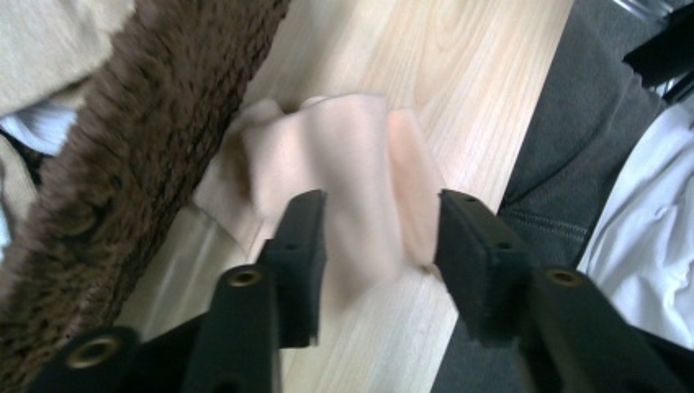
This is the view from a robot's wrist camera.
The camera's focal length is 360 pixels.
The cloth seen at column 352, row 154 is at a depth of 17 centimeters.
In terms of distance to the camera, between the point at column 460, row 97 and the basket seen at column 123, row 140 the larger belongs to the point at column 460, row 97.
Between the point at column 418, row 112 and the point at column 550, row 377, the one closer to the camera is the point at column 550, row 377.
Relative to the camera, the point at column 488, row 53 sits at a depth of 22 centimeters.
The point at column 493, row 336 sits 8 centimeters from the camera.
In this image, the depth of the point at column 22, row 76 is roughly 13 centimeters.
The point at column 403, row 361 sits 19 centimeters from the camera.
